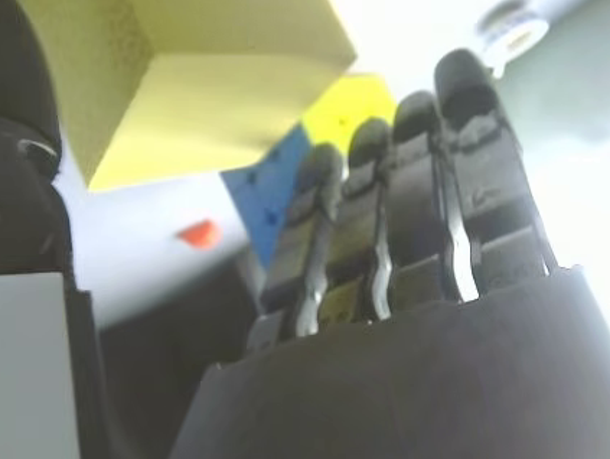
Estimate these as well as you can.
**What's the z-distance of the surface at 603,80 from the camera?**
The camera is 15.4 in from the surface at 603,80.

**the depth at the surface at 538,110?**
The depth is 16.8 in.

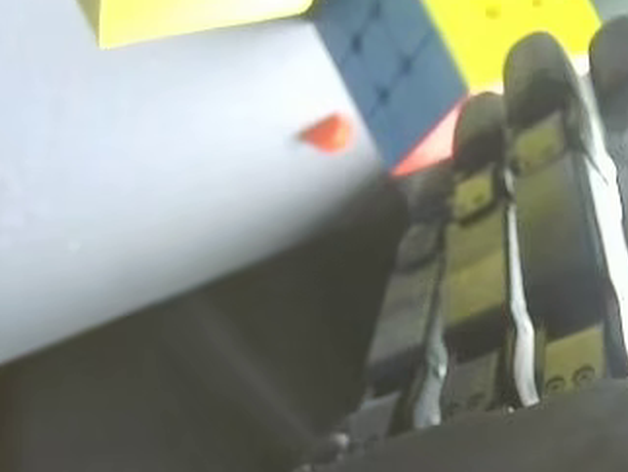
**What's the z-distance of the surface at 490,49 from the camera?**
The camera is 11.1 in from the surface at 490,49.

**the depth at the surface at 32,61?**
The depth is 11.7 in.

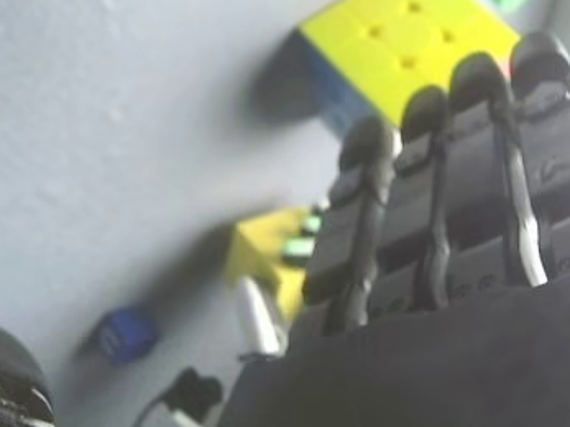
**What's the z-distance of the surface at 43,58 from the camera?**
The camera is 9.9 in from the surface at 43,58.

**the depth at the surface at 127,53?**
The depth is 10.7 in.

